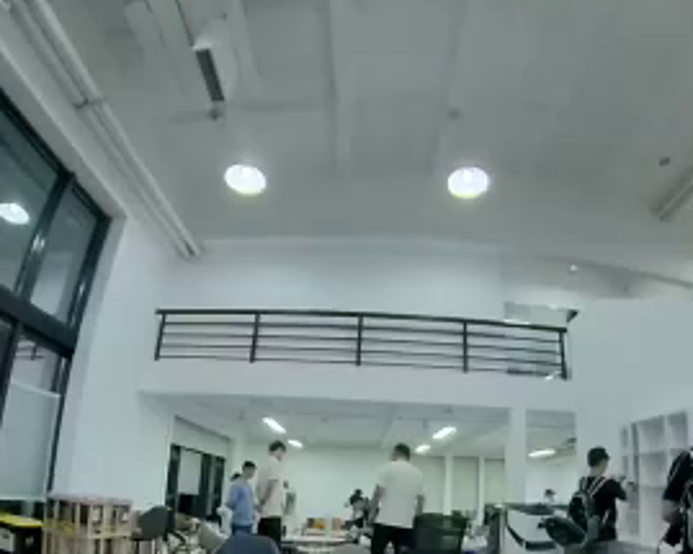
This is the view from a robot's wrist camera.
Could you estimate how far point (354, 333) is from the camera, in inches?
200.6
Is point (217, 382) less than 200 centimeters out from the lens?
no
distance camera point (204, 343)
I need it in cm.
512.6
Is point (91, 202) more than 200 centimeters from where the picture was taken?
yes
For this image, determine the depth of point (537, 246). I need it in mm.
5530
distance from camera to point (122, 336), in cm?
447.6
